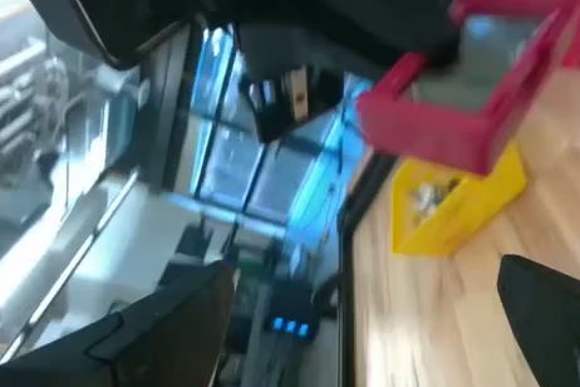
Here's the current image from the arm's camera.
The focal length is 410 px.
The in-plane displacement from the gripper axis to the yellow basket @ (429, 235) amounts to 8.1 centimeters right and 10.8 centimeters down.
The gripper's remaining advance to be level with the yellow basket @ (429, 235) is 25.9 centimeters.
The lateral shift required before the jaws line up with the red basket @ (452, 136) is 1.6 centimeters right.
